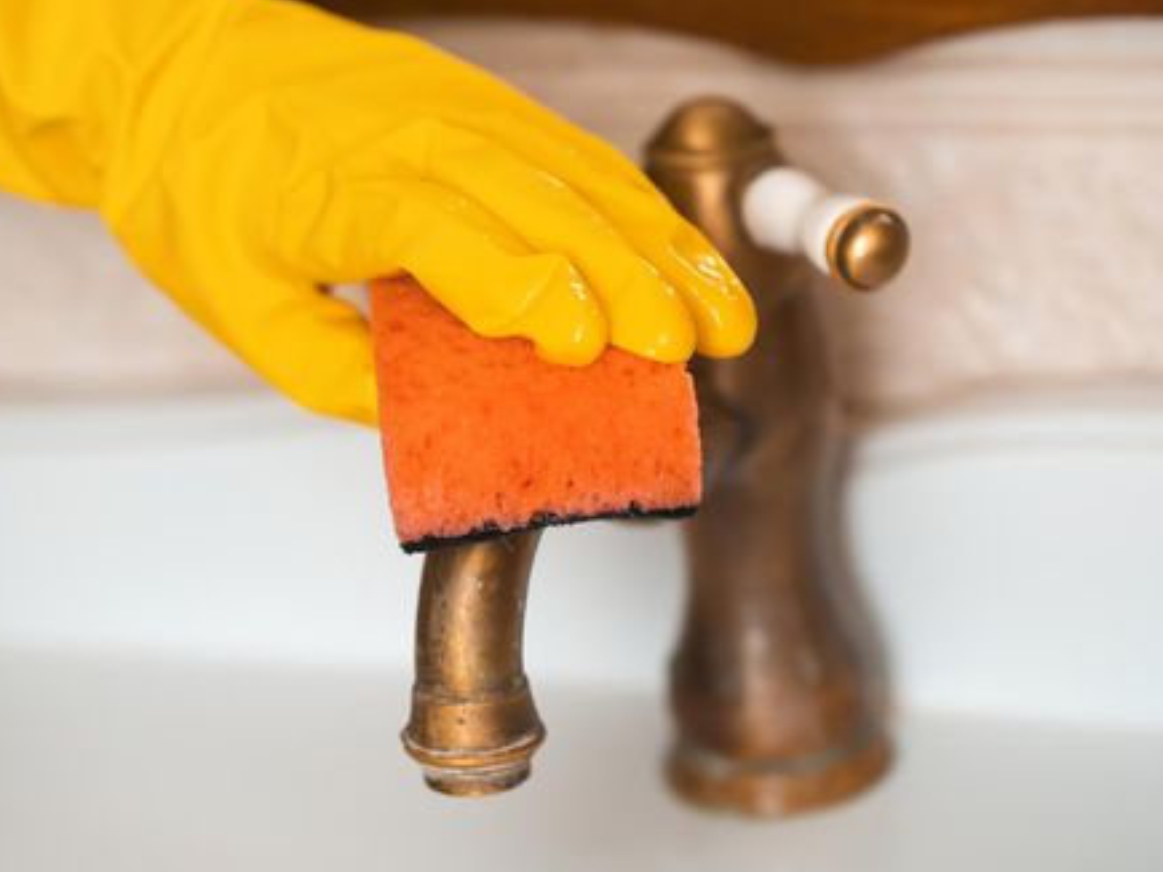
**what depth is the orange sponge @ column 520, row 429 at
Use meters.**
The depth is 0.624 m.

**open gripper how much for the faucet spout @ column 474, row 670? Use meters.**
roughly 0.023 m

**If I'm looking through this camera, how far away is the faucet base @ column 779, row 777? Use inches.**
I'd say 31.0 in.

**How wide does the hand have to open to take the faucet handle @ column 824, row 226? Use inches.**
About 0.7 in across.

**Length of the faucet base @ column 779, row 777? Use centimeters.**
I'd put the faucet base @ column 779, row 777 at 5.8 cm.

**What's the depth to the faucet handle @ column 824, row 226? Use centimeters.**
Depth: 67.6 cm.

